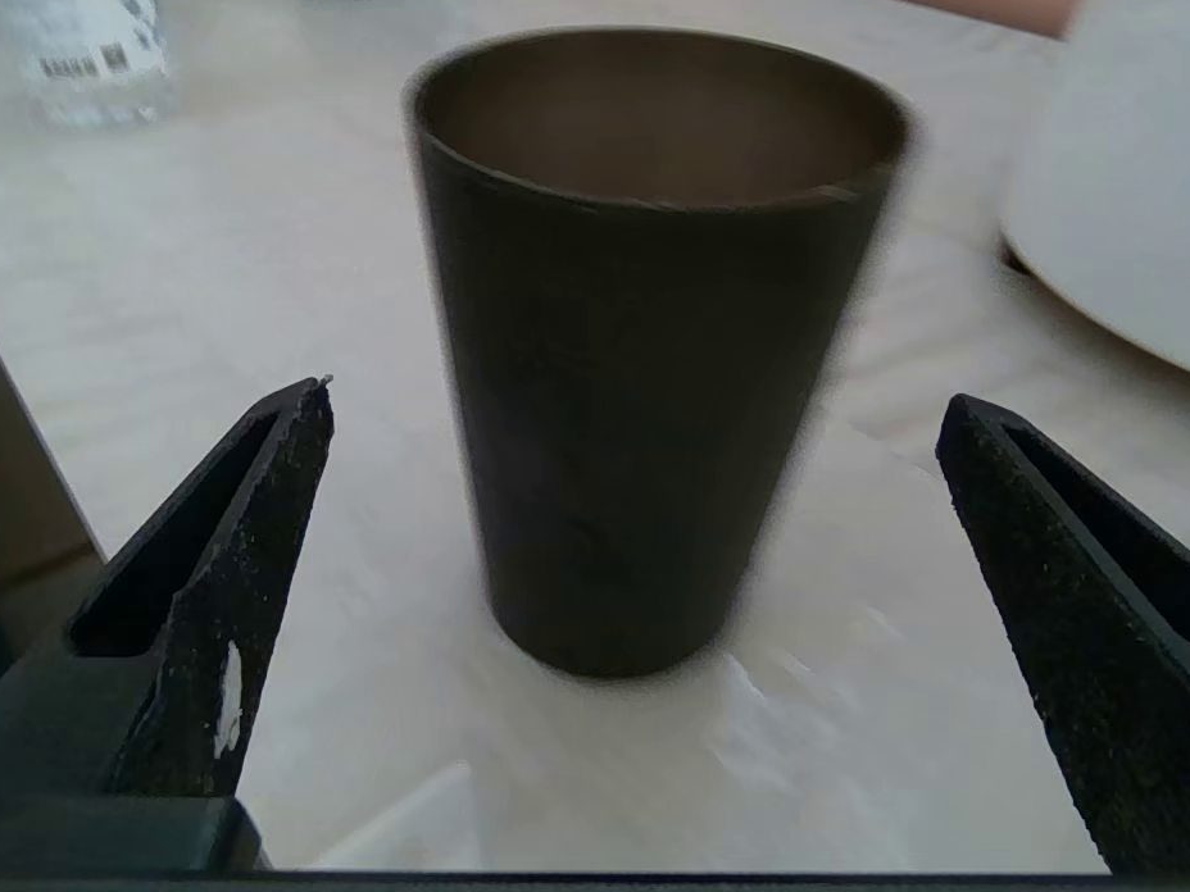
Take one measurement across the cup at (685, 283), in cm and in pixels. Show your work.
Actual span: about 12.2 cm
Endpoints: (643, 29), (738, 599)
Span in pixels = sqrt((738 - 643)^2 + (599 - 29)^2) = 578 px
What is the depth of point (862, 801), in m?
0.170
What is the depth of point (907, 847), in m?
0.163
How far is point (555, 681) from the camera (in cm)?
19.2
